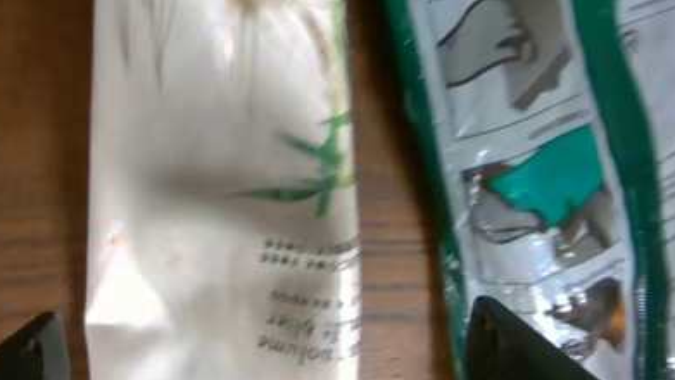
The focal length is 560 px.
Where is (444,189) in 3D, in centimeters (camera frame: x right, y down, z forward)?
(3.0, -0.1, 16.8)

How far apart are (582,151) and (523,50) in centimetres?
3.8

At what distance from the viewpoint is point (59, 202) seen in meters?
0.127

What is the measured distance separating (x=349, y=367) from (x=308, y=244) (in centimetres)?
3.1

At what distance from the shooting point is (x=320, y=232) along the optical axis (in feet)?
0.383

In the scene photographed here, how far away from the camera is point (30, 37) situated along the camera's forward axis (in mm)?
119

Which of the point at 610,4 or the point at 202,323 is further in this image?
the point at 610,4

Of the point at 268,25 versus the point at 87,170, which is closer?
the point at 268,25

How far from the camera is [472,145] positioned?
0.529ft

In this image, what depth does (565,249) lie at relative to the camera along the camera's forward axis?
7.09 inches

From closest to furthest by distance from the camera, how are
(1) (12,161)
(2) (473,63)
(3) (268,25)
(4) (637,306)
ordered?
(3) (268,25) → (1) (12,161) → (2) (473,63) → (4) (637,306)

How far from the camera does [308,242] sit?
0.385ft

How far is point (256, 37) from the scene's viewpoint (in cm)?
9.9

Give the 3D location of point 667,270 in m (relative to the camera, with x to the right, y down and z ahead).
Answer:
(0.110, 0.026, 0.211)

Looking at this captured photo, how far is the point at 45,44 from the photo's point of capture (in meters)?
0.121

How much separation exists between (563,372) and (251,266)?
0.214ft

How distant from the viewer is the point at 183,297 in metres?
0.119

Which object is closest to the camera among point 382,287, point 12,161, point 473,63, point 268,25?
point 268,25

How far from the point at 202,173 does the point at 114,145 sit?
1.9 centimetres

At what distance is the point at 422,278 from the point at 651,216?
0.264 ft

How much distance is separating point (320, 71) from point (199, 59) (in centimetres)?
2.3

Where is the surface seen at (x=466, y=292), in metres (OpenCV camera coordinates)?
(0.039, 0.031, 0.182)

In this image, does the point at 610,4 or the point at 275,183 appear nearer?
the point at 275,183
